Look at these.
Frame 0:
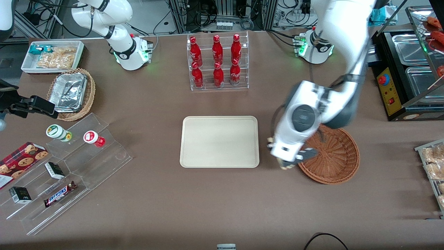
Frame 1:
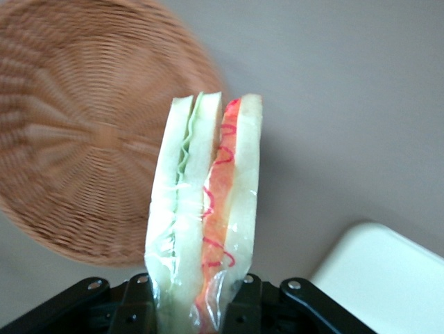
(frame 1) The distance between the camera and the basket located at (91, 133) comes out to 32.1 cm.
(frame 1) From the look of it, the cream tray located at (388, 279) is 32.9 cm from the camera.
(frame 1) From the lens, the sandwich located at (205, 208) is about 11.0 cm away.
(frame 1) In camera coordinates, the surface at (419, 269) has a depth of 32.2 cm.
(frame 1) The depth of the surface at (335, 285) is 33.9 cm.
